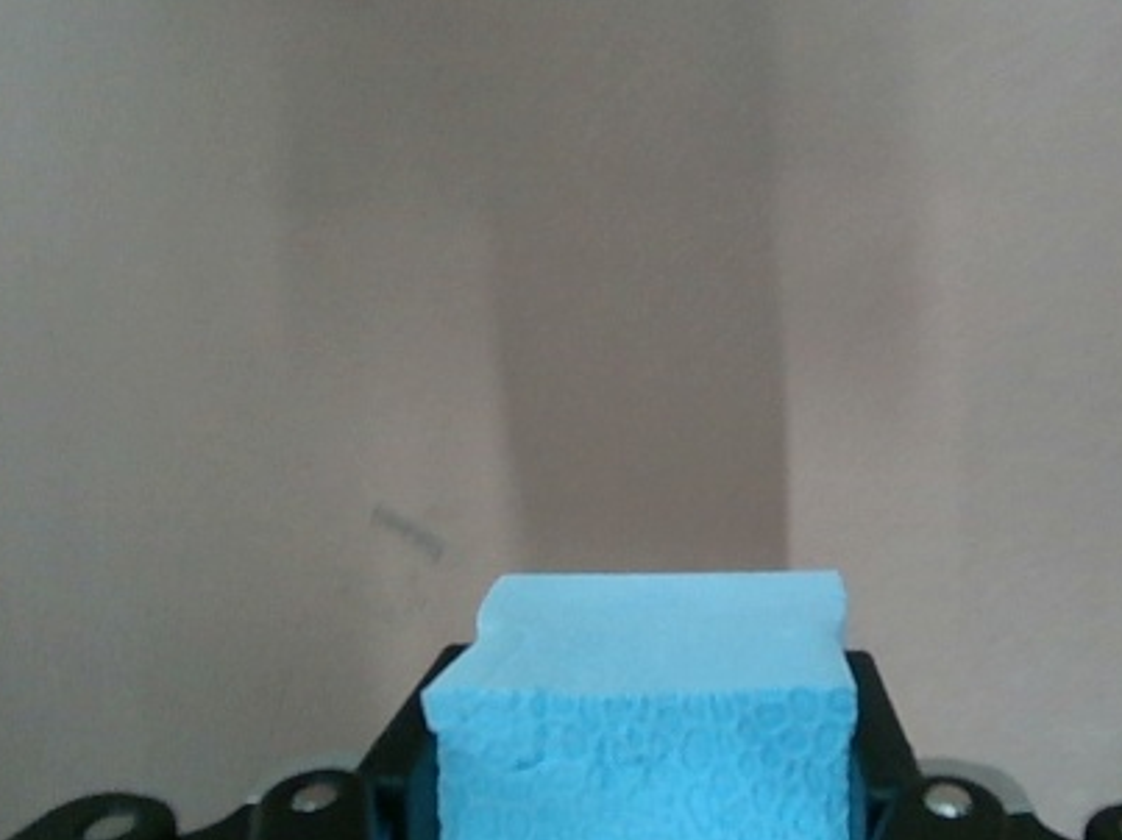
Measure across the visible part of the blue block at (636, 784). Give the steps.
Actual size ~ 5.0 cm
Edges: (438, 784), (850, 784)
Size in pixels = 850 - 438 = 412 px
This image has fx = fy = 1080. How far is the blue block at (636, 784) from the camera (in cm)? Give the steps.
Distance = focal length * actual size / size in pixels = 1080 * 5.0 / 412 = 13.1 cm
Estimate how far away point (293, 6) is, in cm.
26.1
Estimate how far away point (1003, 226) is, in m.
0.24
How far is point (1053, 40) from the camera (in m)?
0.24
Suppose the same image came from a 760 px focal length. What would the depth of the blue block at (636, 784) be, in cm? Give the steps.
Distance = focal length * actual size / size in pixels = 760 * 5.0 / 412 = 9.2 cm
